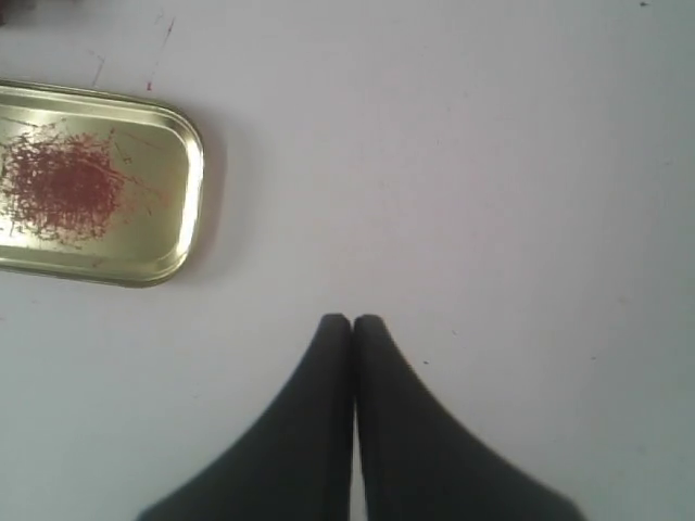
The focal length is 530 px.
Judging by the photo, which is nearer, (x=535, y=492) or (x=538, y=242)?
(x=535, y=492)

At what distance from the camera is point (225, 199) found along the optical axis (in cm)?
26.1

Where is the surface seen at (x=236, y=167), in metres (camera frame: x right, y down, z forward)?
(-0.054, -0.034, 0.262)

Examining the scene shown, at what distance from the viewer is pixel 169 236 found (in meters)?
0.26

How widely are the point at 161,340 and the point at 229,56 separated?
141 mm

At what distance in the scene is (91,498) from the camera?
0.844 feet

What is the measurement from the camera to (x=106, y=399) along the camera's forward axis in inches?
10.16

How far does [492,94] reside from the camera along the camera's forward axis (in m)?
0.27

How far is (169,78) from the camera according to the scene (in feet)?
0.86

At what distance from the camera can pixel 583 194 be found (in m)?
0.27

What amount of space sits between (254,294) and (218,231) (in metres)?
0.04

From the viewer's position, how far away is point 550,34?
266mm

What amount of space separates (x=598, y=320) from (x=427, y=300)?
84 millimetres

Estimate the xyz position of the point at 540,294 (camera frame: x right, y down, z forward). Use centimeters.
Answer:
(9.5, 2.8, 26.4)

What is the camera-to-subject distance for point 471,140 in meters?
0.26

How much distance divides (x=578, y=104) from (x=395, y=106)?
90 mm

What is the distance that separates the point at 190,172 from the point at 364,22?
0.11 m

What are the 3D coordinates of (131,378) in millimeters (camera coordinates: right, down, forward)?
(-103, 67, 259)

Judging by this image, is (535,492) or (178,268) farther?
(178,268)
